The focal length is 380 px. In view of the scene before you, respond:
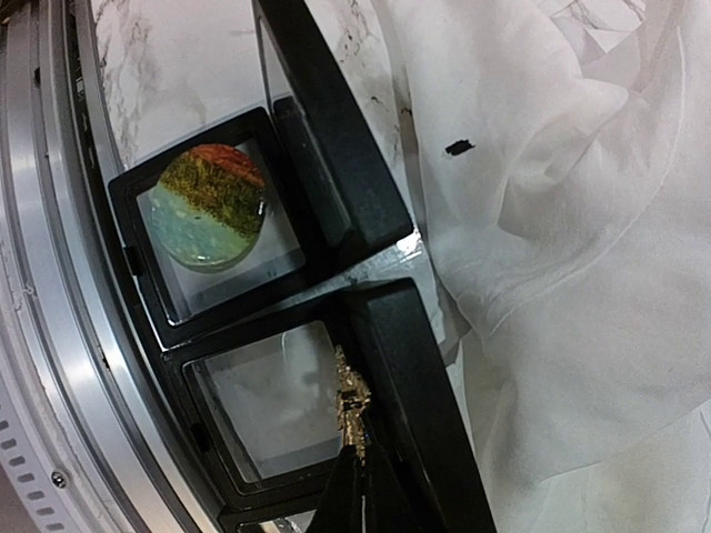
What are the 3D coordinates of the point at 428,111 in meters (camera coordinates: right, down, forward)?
(0.025, -0.053, 0.123)

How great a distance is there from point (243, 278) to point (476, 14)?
0.124 metres

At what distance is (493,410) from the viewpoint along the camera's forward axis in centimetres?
9.9

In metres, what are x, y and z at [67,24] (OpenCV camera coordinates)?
(-0.174, -0.144, 0.148)

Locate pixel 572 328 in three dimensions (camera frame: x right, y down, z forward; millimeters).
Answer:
(61, 18, 94)

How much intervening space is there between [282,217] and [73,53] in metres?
0.173

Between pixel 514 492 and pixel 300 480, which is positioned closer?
pixel 514 492

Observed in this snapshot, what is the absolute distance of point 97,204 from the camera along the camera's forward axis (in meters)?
0.154

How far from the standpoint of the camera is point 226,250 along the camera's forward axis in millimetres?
122

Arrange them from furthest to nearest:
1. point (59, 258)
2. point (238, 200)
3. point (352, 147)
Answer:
1. point (59, 258)
2. point (238, 200)
3. point (352, 147)

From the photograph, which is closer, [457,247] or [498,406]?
[498,406]

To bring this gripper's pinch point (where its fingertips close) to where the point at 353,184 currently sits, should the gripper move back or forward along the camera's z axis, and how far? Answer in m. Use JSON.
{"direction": "back", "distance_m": 0.025}

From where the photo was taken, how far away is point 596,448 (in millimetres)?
84

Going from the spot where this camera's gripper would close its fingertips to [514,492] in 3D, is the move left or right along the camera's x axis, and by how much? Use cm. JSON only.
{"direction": "right", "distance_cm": 4.5}

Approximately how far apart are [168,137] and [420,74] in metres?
0.102

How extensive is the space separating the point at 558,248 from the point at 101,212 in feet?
0.646

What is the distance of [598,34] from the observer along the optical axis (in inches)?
6.09

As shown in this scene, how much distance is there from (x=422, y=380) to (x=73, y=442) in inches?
7.25

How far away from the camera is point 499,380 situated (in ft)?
0.330

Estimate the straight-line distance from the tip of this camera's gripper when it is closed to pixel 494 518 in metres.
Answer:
0.049

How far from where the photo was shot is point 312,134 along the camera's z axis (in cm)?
6.9

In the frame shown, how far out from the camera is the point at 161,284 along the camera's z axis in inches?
5.06

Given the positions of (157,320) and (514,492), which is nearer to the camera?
(514,492)

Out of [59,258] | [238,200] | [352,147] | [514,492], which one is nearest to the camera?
[352,147]

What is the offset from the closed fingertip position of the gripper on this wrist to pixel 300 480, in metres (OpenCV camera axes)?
(-0.023, 0.029, 0.034)

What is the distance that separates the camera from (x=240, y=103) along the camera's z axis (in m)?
0.140

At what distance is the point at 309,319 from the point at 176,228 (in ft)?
0.187
